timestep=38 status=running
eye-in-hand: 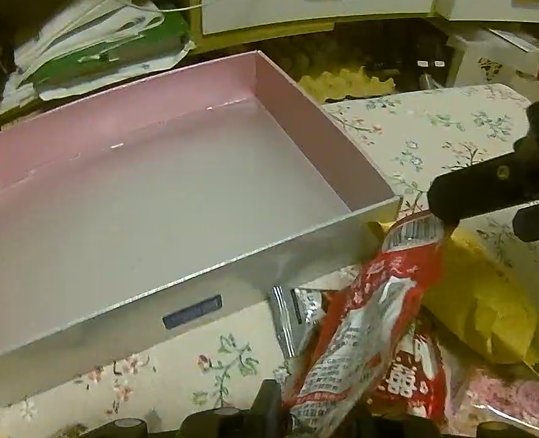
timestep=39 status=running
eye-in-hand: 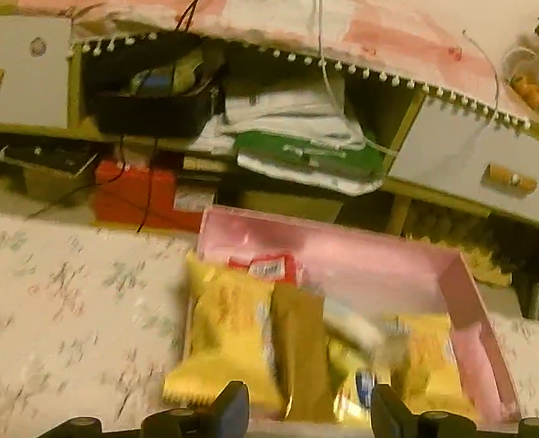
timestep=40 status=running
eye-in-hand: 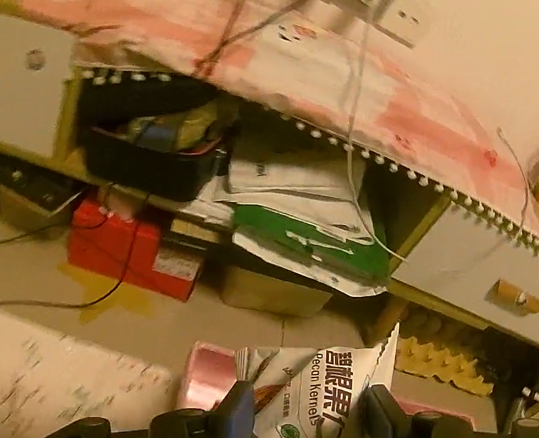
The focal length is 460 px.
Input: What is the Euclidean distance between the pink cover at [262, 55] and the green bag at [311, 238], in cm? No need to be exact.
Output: 26 cm
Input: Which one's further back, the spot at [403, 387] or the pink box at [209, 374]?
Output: the spot at [403, 387]
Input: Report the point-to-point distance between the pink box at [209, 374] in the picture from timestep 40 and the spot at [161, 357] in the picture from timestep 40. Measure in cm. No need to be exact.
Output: 41 cm
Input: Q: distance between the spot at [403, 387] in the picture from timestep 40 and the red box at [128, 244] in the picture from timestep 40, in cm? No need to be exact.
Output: 59 cm
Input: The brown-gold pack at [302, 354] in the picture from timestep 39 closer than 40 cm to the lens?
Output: yes
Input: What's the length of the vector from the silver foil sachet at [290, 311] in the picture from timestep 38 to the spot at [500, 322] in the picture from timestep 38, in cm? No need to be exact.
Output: 11 cm
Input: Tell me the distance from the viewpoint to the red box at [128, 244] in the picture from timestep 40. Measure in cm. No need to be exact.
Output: 71 cm
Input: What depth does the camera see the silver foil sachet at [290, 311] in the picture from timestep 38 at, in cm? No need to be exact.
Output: 23 cm
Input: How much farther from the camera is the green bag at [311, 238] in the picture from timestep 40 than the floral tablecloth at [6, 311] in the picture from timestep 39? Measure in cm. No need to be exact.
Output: 34 cm
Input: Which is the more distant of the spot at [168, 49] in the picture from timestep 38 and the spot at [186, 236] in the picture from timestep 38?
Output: the spot at [168, 49] in the picture from timestep 38
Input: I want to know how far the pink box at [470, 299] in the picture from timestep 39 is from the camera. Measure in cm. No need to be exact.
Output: 39 cm
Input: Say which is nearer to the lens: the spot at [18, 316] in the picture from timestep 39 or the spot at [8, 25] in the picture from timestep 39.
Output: the spot at [18, 316] in the picture from timestep 39
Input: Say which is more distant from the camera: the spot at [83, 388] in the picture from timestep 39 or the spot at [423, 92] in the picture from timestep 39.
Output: the spot at [423, 92] in the picture from timestep 39
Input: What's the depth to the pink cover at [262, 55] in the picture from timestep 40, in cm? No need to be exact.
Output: 57 cm
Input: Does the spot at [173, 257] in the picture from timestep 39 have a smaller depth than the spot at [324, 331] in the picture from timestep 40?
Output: yes
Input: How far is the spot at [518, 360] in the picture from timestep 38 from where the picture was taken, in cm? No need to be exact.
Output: 19 cm
